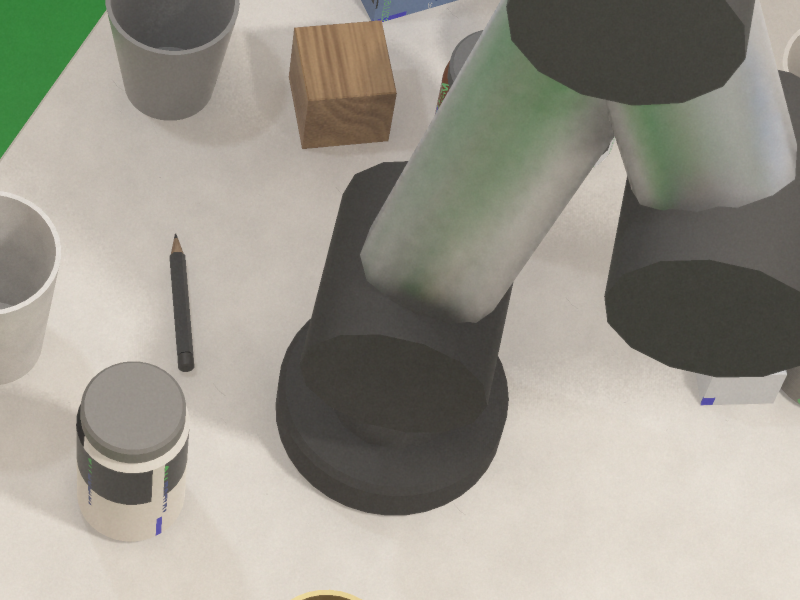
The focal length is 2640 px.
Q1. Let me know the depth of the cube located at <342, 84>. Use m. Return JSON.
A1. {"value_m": 1.66}

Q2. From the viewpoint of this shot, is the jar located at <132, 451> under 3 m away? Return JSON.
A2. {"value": true}

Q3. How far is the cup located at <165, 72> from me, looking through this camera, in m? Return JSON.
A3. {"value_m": 1.64}

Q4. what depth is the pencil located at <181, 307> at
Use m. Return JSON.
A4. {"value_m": 1.62}

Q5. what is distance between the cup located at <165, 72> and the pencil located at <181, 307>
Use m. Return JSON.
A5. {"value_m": 0.15}

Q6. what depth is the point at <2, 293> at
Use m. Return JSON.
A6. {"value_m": 1.61}

